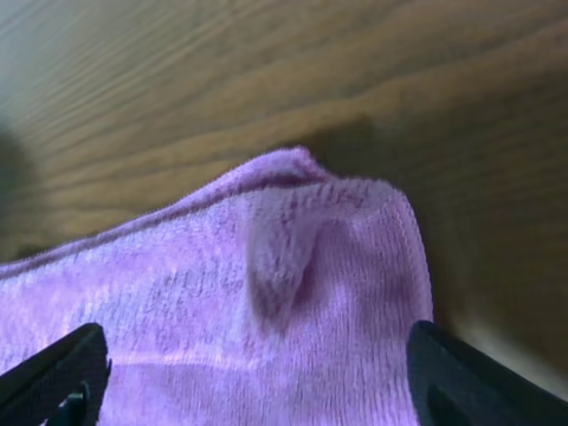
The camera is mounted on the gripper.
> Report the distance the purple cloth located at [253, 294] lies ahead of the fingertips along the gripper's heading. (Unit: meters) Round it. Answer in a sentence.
Counting only the direction the gripper points, the purple cloth located at [253, 294] is ahead of the jaw tips by 0.04 meters.
